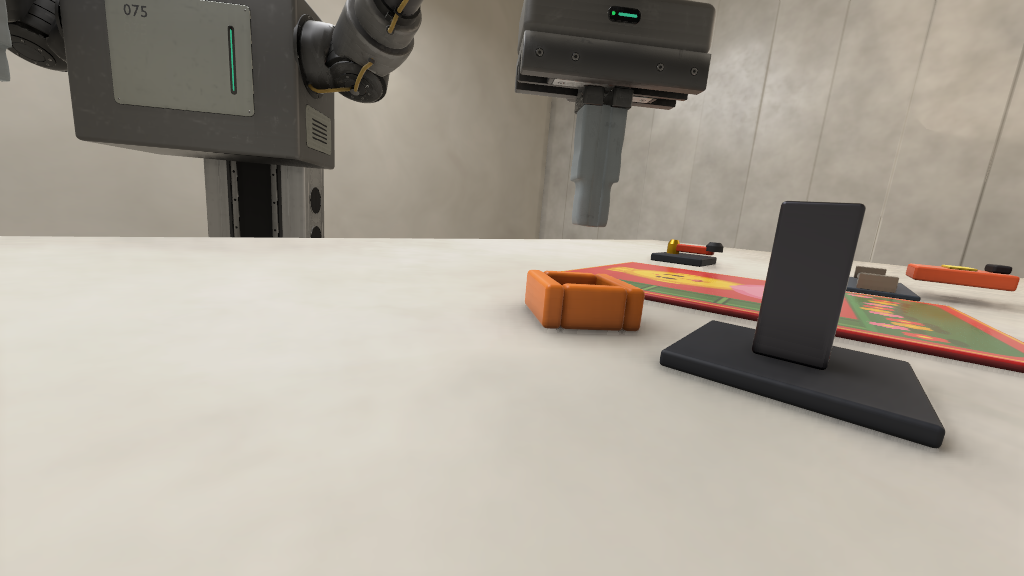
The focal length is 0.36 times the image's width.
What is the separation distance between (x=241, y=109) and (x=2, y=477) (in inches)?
29.30

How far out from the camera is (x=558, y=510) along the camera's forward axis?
3.37 inches

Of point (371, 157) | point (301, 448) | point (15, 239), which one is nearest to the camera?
point (301, 448)

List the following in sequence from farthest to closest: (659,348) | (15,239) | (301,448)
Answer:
(15,239) → (659,348) → (301,448)

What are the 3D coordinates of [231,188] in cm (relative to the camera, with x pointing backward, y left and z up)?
(-85.1, 61.3, 21.7)

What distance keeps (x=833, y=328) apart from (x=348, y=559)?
18.9 centimetres

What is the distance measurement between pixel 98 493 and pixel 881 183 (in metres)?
2.639

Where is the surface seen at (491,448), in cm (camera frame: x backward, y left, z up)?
(-10.6, 0.6, -4.4)

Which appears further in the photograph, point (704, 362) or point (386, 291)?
point (386, 291)

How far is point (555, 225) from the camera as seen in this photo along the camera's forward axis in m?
3.090

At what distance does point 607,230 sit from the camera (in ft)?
9.212

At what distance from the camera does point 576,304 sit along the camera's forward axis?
0.726ft

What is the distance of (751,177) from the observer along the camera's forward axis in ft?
7.254

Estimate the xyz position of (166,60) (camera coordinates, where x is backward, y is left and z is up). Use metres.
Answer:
(-0.628, 0.556, 0.366)

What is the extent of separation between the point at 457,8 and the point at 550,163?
121.2cm

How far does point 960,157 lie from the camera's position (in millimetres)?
1704

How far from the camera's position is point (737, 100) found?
2221 mm

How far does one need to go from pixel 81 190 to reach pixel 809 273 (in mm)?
1905

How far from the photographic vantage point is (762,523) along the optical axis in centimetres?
8.7

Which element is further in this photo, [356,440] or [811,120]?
[811,120]

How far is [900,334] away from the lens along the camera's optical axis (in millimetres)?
254

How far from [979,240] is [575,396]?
8.354 ft

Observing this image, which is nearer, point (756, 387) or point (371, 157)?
point (756, 387)
